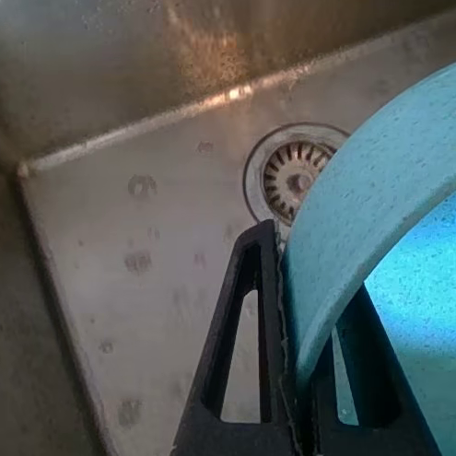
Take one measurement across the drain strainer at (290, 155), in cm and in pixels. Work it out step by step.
True span ≈ 9.6 cm
Edge pixels: (253, 215), (312, 123)
Apparent span = sqrt((312 - 253)^2 + (215 - 123)^2) = 109 px
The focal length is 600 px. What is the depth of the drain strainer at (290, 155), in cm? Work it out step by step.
Distance from the camera = focal length * true span / apparent span = 600 * 9.6 / 109 = 52.8 cm
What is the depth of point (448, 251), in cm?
15.3
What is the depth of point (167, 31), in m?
0.395
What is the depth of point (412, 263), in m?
0.153
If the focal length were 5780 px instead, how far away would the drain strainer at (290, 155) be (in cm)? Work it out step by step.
Distance from the camera = focal length * true span / apparent span = 5780 * 9.6 / 109 = 509.1 cm
